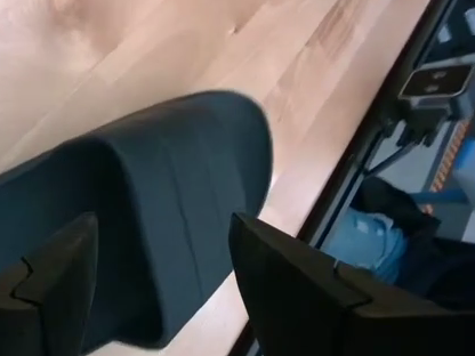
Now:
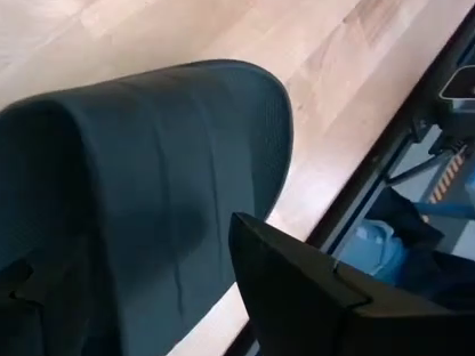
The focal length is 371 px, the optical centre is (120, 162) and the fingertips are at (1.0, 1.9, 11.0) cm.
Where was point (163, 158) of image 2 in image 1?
[172, 172]
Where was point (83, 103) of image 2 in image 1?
[117, 139]
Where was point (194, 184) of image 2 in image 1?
[199, 193]
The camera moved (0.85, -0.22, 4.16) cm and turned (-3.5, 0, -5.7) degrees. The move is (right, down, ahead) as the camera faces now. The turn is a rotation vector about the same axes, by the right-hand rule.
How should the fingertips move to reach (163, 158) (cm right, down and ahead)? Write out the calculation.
In image 1: (172, 172)
Lens distortion: small
Without the rotation = (172, 172) rotated by (3.5, 0, 5.7) degrees = (172, 154)
Disparity in x = 172 − 163 = 9 px, too small to triangulate
Depth ≈ 10.1 cm
Right of the camera = (x − centre x) × depth / focal length = (163 − 120) × 10.1 / 371 = 1.2 cm
Down from the camera = (y − centre y) × depth / focal length = (158 − 162) × 10.1 / 371 = -0.1 cm
Offset = (right, down, depth) − fingertips = (1.2, -0.1, 10.1) − (1.0, 1.9, 11.0) = (0.2, -2.0, -0.9) cm
If I closed now, would that point be between the fingertips? no
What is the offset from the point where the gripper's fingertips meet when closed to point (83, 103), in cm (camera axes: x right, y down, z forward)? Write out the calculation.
In image 1: (117, 139)
Lens distortion: small
Without the rotation = (117, 139) rotated by (3.5, 0, 5.7) degrees = (120, 116)
Disparity in x = 120 − 83 = 37 px
Pixels from centre = 120 − 120 = 0 px
Depth = (focal length × move right − pixels from centre × move ahead) / disparity = (371 × 0.85 − 0 × 4.16) / 37 = (315.35 − 0) / 37 = 315.35 / 37 = 8.5 cm
Right of the camera = (x − centre x) × depth / focal length = (83 − 120) × 8.5 / 371 = -0.8 cm
Down from the camera = (y − centre y) × depth / focal length = (103 − 162) × 8.5 / 371 = -1.4 cm
Offset = (right, down, depth) − fingertips = (-0.8, -1.4, 8.5) − (1.0, 1.9, 11.0) = (-1.8, -3.3, -2.5) cm
If I closed now, would that point be between the fingertips? no
